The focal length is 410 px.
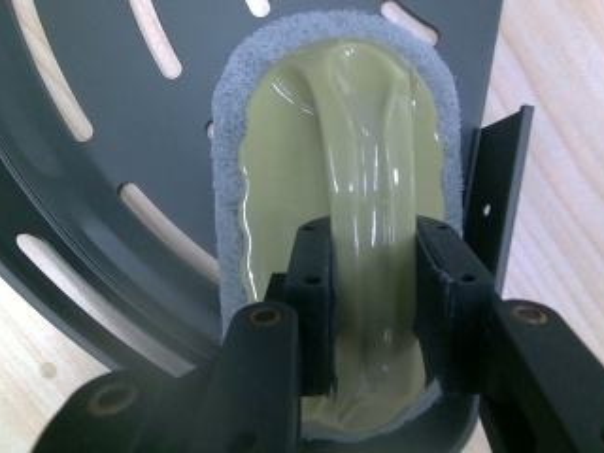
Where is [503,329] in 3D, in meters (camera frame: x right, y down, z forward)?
(0.033, 0.017, 0.065)

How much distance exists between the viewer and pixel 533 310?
0.069m

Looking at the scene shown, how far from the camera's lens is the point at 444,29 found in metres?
0.153

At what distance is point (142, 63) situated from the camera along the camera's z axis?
0.156 m

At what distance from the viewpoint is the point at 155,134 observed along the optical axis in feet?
0.519

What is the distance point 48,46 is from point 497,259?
0.174 metres

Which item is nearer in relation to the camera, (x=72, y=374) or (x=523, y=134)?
(x=523, y=134)

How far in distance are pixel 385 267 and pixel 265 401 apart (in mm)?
46

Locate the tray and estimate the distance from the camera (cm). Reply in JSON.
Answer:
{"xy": [108, 123], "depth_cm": 15.8}

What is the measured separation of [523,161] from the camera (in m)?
0.119

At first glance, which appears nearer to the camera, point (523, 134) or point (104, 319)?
point (523, 134)

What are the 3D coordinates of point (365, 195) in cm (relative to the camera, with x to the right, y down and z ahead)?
(1.4, -0.7, 9.1)

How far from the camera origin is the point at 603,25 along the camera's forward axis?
0.152 m

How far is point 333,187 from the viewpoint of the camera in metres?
0.091

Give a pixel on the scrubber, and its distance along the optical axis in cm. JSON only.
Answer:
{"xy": [342, 180], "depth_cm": 9.1}

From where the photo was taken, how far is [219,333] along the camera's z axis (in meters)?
0.165

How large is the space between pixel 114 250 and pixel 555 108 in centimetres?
18.1

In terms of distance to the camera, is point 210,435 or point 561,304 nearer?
point 210,435

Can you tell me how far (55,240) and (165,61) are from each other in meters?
0.076
